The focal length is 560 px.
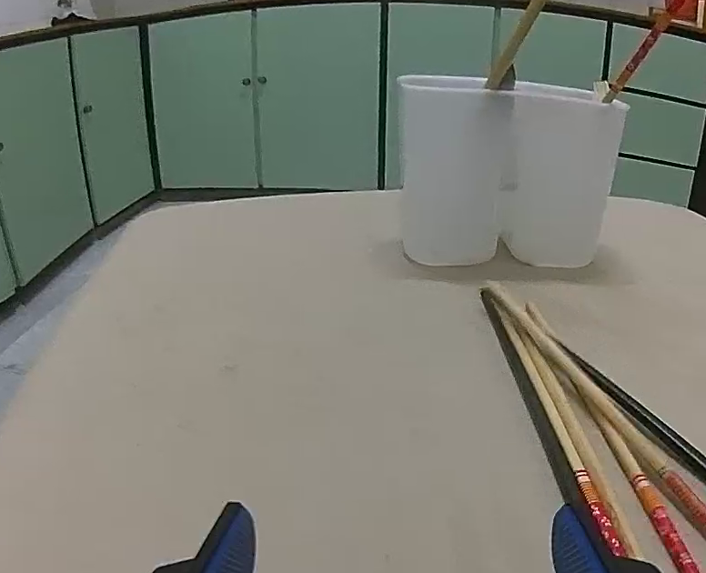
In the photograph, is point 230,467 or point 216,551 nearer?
point 216,551

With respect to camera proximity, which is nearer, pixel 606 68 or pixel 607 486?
pixel 607 486

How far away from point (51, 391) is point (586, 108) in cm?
34.4

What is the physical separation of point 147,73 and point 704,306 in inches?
82.14

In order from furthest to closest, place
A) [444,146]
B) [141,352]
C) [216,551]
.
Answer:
1. [444,146]
2. [141,352]
3. [216,551]

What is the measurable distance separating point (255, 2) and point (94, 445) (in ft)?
6.118

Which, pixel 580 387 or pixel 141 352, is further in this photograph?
pixel 141 352

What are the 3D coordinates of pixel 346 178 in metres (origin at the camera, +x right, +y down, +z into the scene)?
(-0.027, -0.384, 1.965)

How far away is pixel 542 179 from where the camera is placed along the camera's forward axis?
13.32 inches

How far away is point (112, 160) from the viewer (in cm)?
182.5

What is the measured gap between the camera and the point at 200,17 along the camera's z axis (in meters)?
1.801

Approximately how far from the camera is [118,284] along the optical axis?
363 millimetres

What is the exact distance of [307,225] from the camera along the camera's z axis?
1.449 feet

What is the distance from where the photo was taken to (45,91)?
1.427 metres

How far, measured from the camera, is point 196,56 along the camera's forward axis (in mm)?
1869

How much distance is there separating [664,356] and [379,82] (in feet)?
5.471

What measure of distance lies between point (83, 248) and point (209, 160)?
583 mm

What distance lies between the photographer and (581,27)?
1.517m

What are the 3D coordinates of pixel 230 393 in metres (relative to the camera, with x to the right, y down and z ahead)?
(-0.058, 0.049, 0.254)

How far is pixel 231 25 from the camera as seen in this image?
179.1 centimetres

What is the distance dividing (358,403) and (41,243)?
1.576 m

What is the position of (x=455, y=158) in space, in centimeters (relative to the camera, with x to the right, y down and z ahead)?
(6.1, -7.9, 33.1)

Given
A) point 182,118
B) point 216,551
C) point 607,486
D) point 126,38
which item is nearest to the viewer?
point 216,551
